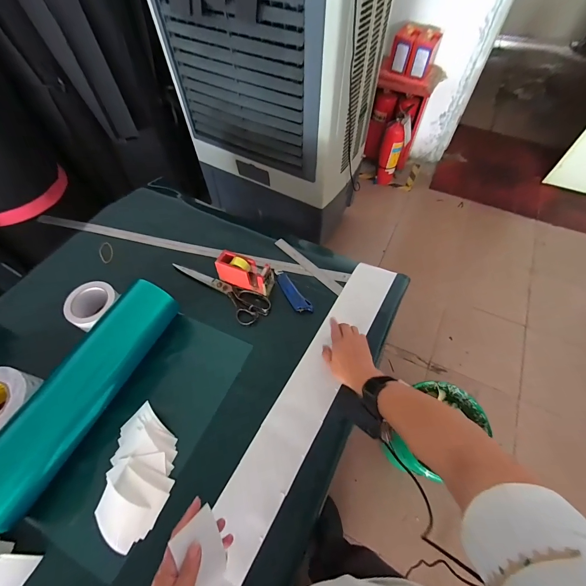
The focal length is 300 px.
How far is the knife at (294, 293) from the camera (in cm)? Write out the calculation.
Edges: (275, 272), (309, 312)
Physical size across the line of sight ≈ 13.1 cm
Size in pixels = √((309 - 275)² + (312 - 272)²) = 52 px
Depth = focal length · physical size / size in pixels = 300 · 13.1 / 52 = 75.6 cm
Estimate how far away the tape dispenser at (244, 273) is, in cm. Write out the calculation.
Edges: (214, 261), (273, 284)
Physical size across the line of sight ≈ 15.6 cm
Size in pixels = √((273 - 214)² + (284 - 261)²) = 63 px
Depth = focal length · physical size / size in pixels = 300 · 15.6 / 63 = 74.3 cm
